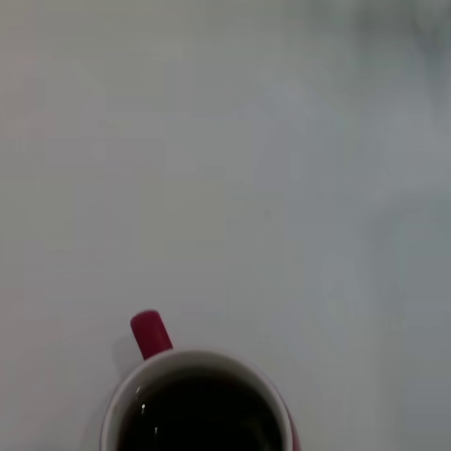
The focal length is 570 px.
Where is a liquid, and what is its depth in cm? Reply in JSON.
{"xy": [195, 411], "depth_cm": 29.1}
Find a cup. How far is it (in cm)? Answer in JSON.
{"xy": [163, 361], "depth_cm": 26.7}
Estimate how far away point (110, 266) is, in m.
0.388
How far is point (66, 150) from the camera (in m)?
0.451
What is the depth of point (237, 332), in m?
0.350
